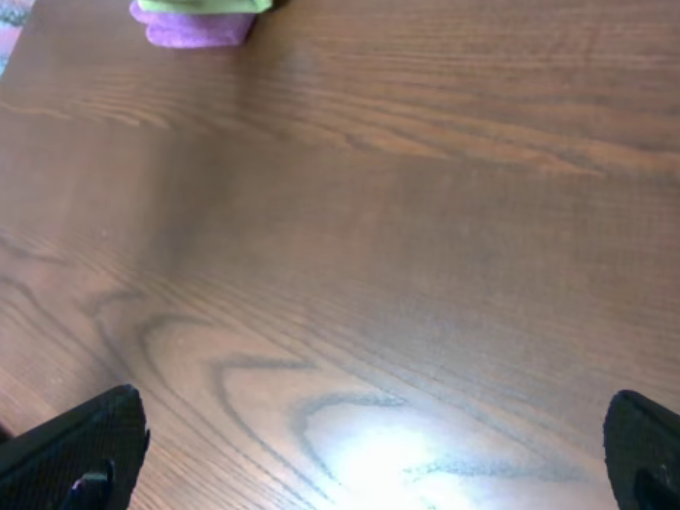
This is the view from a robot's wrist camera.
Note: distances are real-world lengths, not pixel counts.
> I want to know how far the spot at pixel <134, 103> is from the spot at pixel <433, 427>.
52.1 cm
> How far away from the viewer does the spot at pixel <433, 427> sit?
31.1 cm
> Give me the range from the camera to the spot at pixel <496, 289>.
31.1 cm
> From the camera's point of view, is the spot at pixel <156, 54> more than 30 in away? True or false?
false
